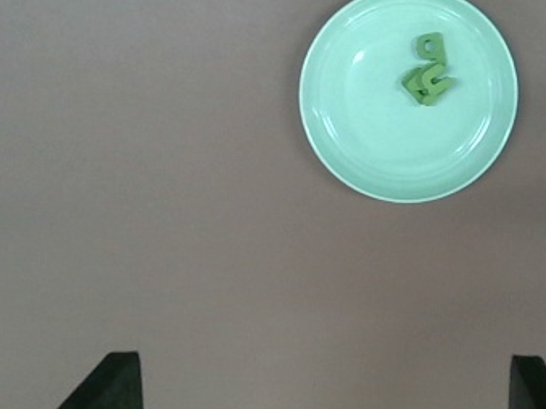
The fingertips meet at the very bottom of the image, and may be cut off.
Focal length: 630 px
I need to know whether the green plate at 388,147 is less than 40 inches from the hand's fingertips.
Yep

